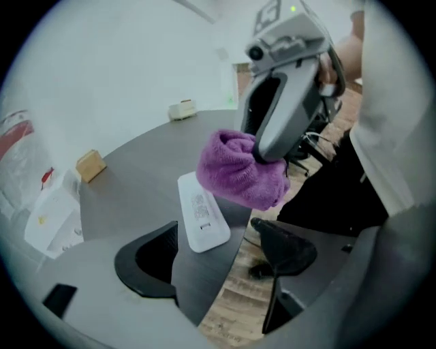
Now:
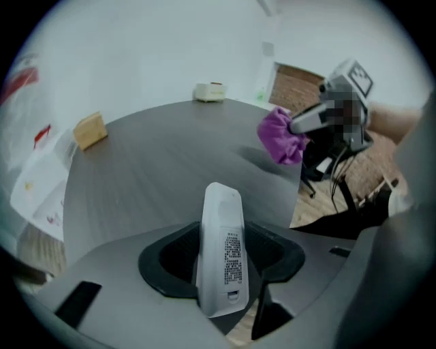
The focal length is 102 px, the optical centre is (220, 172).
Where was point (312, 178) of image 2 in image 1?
[299, 157]
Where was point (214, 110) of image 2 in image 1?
[190, 124]
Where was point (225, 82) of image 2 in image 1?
[193, 96]
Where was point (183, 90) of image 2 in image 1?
[160, 115]
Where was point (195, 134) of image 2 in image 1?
[178, 146]
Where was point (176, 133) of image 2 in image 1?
[163, 150]
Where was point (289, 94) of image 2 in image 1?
hidden
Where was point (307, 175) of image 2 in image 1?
[294, 155]
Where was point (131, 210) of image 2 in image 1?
[143, 203]
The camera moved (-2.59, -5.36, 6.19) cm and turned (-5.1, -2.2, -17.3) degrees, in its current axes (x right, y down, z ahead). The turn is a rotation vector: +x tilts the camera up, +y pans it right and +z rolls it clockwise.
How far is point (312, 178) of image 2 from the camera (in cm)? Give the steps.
Same point in image 1: (299, 157)
Lens distortion: too large to triangulate
Estimated depth ≈ 81.9 cm
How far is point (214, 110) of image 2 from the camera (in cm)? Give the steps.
Same point in image 1: (190, 124)
Lens distortion: too large to triangulate
Estimated depth ≈ 49.7 cm
